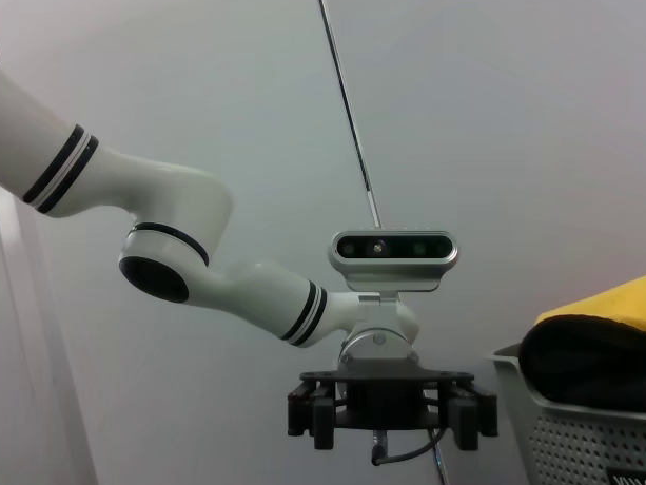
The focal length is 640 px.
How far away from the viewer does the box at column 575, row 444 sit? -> 51.5cm
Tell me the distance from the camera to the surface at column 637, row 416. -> 44.9cm
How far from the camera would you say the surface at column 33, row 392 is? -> 79.8cm
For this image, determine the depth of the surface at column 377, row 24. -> 74.0cm
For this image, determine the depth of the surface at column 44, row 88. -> 76.9cm
